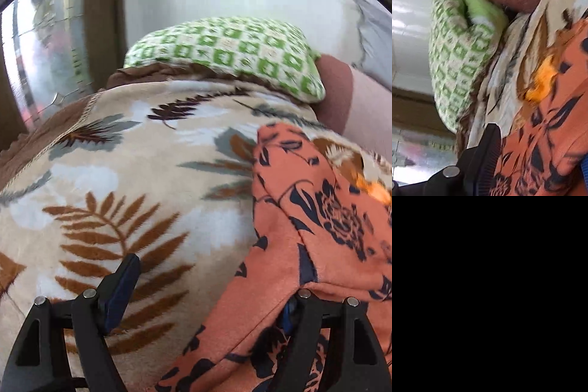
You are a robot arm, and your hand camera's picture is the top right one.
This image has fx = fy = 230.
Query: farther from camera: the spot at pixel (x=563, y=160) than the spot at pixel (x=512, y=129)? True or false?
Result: false
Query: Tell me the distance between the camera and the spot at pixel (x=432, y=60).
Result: 26.5 inches
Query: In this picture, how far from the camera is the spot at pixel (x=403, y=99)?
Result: 48.9 inches
